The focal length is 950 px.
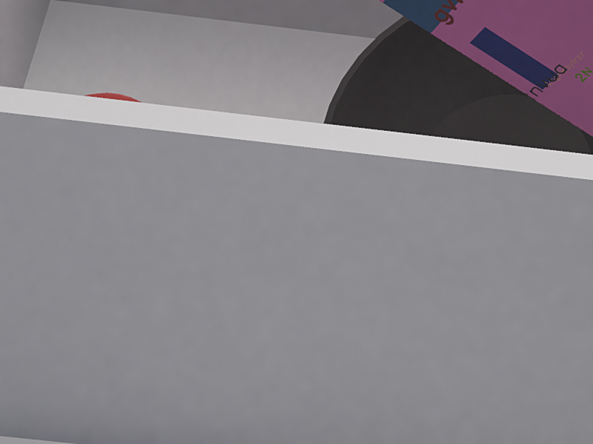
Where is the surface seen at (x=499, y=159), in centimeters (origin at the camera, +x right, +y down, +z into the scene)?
(4.7, -1.5, 22.2)

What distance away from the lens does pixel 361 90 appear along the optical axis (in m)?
0.385

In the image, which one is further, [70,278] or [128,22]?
[128,22]

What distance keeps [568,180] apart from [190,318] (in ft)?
0.419

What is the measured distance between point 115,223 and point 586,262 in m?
0.126

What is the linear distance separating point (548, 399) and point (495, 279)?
3.36 inches

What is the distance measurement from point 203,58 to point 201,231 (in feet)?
0.931

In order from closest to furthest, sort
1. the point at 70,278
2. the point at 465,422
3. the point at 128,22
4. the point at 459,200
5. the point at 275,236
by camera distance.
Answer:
the point at 459,200
the point at 275,236
the point at 70,278
the point at 465,422
the point at 128,22

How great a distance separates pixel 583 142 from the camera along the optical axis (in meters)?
0.376

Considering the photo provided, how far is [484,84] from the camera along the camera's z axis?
39.4 cm

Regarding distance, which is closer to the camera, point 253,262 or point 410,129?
point 253,262

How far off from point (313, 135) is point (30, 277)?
10.9cm

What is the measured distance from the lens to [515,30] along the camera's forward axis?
0.278 meters

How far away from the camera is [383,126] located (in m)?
0.393

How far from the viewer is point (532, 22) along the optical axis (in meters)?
0.275

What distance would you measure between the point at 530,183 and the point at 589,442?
0.170 metres

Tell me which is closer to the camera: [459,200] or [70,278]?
[459,200]

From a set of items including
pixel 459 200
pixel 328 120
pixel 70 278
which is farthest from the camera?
pixel 328 120

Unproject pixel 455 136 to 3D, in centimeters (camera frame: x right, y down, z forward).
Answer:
(6.6, -3.6, 39.6)

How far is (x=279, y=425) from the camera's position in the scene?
36.5 centimetres

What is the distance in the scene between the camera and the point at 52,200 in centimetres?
24.5

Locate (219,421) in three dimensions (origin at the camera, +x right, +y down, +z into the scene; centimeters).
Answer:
(-3.0, 7.7, 36.6)

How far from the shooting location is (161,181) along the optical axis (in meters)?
0.235
